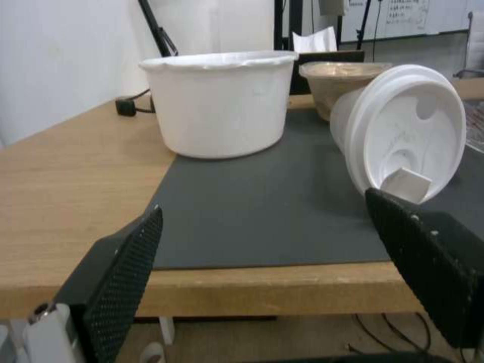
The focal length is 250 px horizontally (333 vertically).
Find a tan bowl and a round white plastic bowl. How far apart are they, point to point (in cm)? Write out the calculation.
Tan bowl: pixel (330, 83), depth ~ 37.6 cm
Round white plastic bowl: pixel (221, 104), depth ~ 30.3 cm
Gap across the image ~ 16.8 cm
Depth gap = 37.6 - 30.3 = 7.3 cm
Total distance = sqrt(gap across the image**2 + depth gap**2) = sqrt(16.8**2 + 7.3**2) = 18.3 cm
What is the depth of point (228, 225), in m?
0.22
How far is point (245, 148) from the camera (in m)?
0.34
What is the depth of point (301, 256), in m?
0.19
